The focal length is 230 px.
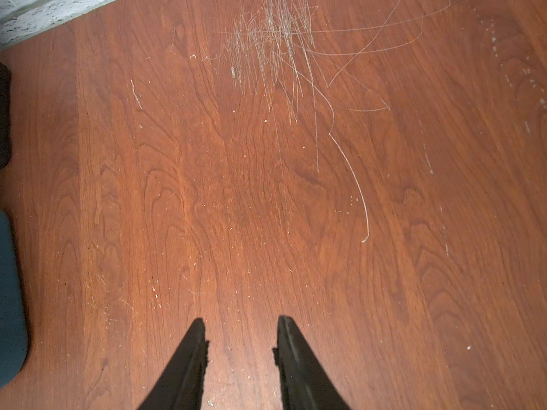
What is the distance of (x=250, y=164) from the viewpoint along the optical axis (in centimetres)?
26.6

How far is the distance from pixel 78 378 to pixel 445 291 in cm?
38.7

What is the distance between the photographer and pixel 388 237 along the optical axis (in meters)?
0.242

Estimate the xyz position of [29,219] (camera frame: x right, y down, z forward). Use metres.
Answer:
(-0.335, 0.018, 0.275)

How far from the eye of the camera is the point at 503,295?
8.98 inches

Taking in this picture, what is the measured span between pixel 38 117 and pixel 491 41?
592 mm

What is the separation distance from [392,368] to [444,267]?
98 millimetres

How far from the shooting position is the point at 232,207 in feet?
0.847

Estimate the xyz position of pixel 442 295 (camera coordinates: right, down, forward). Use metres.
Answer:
(0.151, 0.076, 0.230)

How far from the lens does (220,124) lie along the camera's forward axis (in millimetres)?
279

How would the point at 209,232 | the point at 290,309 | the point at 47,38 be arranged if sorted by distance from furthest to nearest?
1. the point at 47,38
2. the point at 209,232
3. the point at 290,309

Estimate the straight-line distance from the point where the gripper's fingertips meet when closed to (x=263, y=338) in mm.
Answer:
154

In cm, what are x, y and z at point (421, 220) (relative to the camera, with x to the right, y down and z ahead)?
(14.1, 1.4, 24.3)

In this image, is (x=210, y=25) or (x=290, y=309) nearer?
(x=290, y=309)

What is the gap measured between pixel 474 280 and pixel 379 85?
202 mm

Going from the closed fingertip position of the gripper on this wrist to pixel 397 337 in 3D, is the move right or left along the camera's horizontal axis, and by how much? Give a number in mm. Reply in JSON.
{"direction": "right", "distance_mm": 121}

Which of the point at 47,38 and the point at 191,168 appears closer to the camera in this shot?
the point at 191,168

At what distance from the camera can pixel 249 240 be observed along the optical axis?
0.820 feet

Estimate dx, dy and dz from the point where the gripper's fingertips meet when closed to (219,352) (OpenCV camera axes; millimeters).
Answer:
(-45, 91, 135)

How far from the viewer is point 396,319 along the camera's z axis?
22.8 cm

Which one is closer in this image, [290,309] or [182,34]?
[290,309]

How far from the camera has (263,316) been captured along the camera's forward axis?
0.768 feet

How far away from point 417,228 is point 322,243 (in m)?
0.089

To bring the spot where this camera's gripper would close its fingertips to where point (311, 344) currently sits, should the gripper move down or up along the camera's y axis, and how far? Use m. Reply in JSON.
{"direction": "down", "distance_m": 0.075}

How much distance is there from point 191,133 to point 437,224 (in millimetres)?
281

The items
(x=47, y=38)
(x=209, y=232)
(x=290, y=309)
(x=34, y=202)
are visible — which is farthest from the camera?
(x=47, y=38)

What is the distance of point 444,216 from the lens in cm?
24.3
